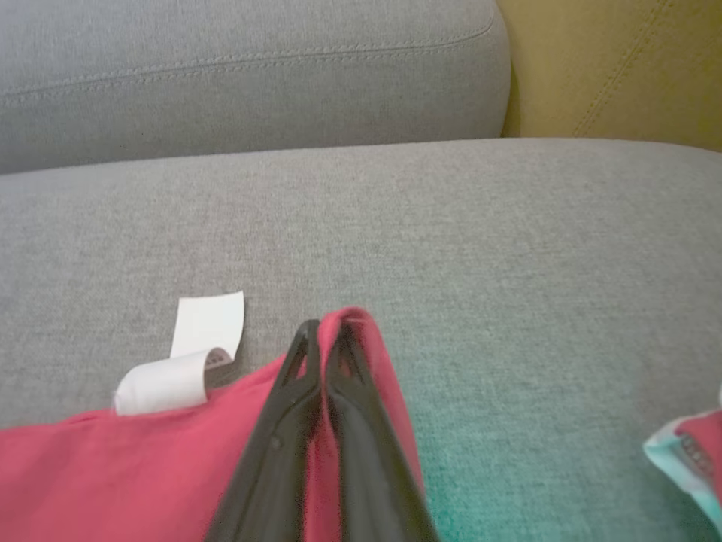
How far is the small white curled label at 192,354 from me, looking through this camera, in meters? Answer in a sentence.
Looking through the camera, the small white curled label at 192,354 is about 0.12 m away.
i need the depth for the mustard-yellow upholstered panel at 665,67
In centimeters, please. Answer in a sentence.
In camera coordinates, the mustard-yellow upholstered panel at 665,67 has a depth of 28 cm.
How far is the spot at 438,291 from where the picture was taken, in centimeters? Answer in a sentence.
Seen from the camera, the spot at 438,291 lies at a depth of 15 cm.
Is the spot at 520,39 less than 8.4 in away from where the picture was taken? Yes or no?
No.
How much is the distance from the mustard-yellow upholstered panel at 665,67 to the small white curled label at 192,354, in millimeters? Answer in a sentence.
The straight-line distance between the mustard-yellow upholstered panel at 665,67 and the small white curled label at 192,354 is 361 mm.
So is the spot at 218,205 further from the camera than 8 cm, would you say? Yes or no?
Yes.
